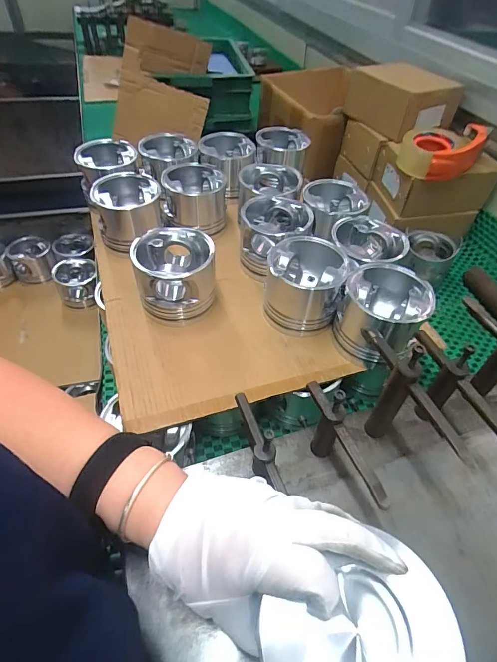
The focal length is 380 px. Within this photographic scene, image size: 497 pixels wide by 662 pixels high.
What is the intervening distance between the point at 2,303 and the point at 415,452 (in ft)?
3.785

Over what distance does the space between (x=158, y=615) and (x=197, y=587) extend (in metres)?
0.095

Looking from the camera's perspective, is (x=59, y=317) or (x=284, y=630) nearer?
(x=284, y=630)

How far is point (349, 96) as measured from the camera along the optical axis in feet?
2.982

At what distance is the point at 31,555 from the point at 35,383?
6.35 inches

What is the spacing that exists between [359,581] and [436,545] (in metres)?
0.128

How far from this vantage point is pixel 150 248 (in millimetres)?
563

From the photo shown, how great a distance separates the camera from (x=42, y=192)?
115.9cm

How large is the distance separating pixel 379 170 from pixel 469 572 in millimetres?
790

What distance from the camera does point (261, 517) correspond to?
0.245 meters

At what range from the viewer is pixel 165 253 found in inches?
22.67

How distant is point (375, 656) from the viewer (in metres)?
0.221

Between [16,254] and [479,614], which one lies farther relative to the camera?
[16,254]

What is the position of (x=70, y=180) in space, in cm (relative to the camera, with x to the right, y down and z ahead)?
(-56.0, -47.3, 118.3)

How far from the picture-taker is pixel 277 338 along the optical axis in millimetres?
550

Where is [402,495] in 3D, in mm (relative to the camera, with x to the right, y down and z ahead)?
(145, 154, 352)

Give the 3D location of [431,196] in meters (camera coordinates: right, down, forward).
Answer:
(0.380, -0.279, 0.781)

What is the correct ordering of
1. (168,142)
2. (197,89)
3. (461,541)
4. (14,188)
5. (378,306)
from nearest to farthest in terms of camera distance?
1. (461,541)
2. (378,306)
3. (168,142)
4. (197,89)
5. (14,188)

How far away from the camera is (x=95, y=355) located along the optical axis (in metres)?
1.047

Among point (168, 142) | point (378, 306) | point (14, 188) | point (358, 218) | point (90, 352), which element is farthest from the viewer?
point (14, 188)

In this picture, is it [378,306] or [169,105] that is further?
[169,105]

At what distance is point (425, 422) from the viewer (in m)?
0.419

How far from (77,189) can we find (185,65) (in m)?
0.493
